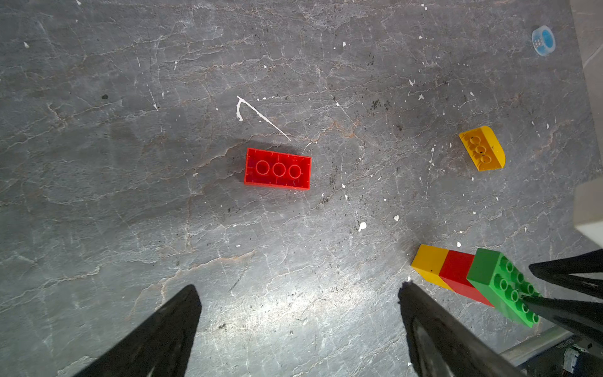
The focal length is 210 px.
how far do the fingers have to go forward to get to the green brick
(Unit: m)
0.064 meters

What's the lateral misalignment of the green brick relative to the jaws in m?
right by 0.167 meters

